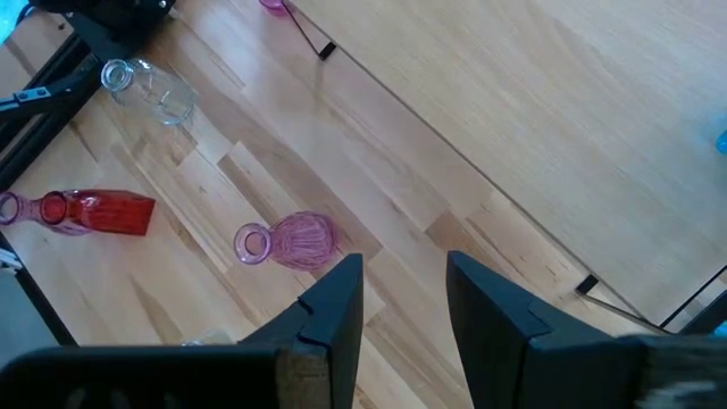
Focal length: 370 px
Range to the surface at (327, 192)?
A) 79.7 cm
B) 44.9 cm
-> B
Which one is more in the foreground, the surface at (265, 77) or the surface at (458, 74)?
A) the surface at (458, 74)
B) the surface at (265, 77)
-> A
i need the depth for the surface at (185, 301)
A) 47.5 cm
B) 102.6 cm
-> A
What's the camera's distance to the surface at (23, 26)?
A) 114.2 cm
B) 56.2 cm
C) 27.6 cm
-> B
